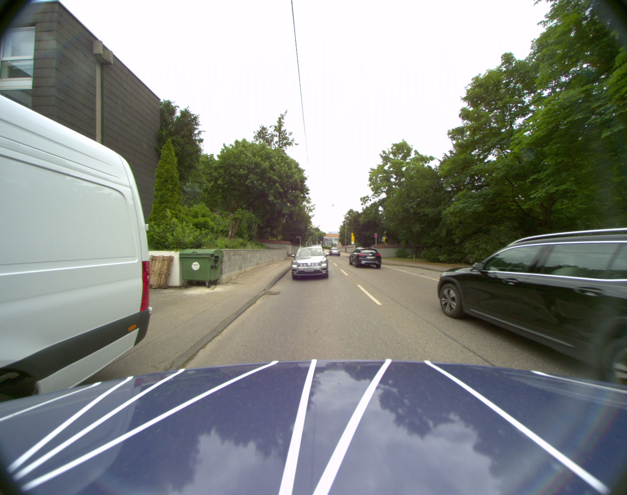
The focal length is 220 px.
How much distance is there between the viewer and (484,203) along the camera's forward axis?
1311 centimetres

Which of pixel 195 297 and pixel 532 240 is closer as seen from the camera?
pixel 195 297

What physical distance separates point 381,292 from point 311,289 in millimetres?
2703

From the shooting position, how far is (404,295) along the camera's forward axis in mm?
7185

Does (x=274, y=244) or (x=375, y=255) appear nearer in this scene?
(x=375, y=255)

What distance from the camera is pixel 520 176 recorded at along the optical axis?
1141 cm

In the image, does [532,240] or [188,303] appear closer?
[188,303]

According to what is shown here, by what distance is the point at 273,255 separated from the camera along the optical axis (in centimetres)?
1998

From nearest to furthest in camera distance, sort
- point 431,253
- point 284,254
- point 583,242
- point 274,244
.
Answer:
point 583,242, point 431,253, point 284,254, point 274,244

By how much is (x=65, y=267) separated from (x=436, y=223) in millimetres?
25229

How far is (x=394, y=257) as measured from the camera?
3060 cm

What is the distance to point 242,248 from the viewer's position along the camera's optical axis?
640 inches

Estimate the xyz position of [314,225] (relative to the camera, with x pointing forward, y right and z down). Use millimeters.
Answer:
(49025, -135, -5498)

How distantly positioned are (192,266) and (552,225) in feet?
75.6

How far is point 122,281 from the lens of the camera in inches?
90.7

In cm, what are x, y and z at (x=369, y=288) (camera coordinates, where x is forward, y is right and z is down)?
(849, 212, 147)

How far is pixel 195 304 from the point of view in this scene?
6411mm

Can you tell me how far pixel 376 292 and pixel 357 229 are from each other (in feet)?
92.6

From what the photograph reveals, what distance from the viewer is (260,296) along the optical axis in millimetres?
7733

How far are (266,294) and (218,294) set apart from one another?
5.34 ft

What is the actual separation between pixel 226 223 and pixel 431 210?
17755 mm

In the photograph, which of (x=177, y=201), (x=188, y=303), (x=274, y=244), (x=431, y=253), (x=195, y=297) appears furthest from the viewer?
(x=274, y=244)

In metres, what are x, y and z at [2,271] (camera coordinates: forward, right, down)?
(1.43, -2.03, 0.14)
